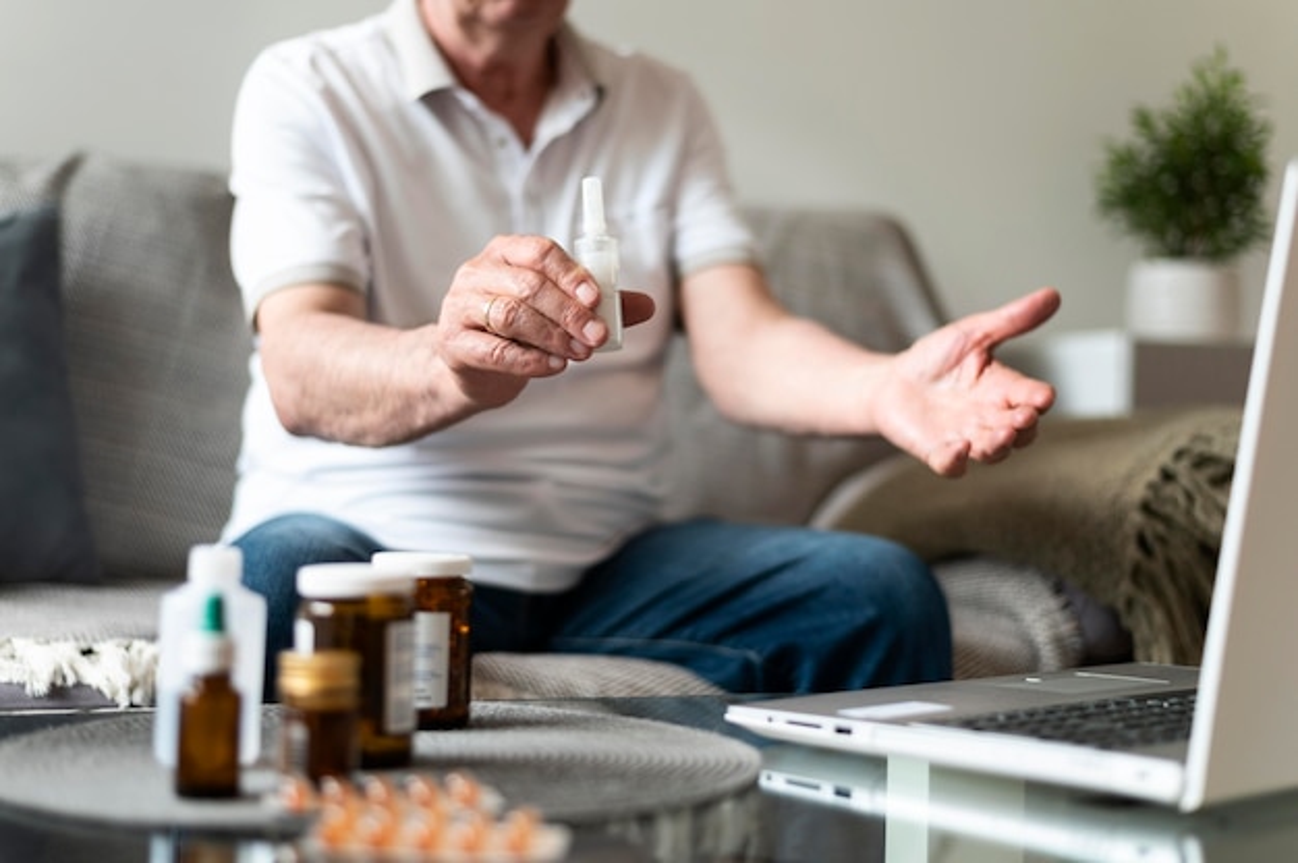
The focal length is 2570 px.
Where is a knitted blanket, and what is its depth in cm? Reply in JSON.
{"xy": [1083, 515], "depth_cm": 243.9}
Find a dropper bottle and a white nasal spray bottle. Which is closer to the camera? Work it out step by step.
Dropper bottle: pixel (208, 710), depth ≈ 131.0 cm
White nasal spray bottle: pixel (600, 258), depth ≈ 167.9 cm
Compare the depths: 131.0 < 167.9
Answer: dropper bottle
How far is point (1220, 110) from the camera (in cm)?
321.0
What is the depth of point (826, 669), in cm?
212.7
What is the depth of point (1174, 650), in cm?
235.2
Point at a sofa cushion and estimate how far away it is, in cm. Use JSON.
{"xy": [152, 357], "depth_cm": 257.2}
